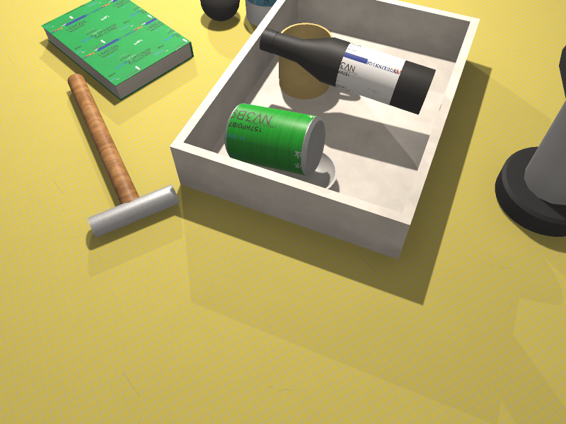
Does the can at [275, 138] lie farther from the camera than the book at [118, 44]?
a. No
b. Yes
a. No
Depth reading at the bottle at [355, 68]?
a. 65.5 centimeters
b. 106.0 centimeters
a. 65.5 centimeters
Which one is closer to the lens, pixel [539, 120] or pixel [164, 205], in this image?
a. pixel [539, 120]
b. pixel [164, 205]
b. pixel [164, 205]
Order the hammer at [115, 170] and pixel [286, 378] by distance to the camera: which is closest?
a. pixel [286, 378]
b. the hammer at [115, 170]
a. pixel [286, 378]
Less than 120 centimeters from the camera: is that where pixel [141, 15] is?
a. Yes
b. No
a. Yes
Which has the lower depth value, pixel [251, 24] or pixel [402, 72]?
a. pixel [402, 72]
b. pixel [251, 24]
a. pixel [402, 72]
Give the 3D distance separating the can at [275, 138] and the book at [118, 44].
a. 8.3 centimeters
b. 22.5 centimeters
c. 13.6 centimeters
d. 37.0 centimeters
d. 37.0 centimeters
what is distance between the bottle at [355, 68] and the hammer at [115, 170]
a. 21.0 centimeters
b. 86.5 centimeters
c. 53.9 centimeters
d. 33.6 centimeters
d. 33.6 centimeters
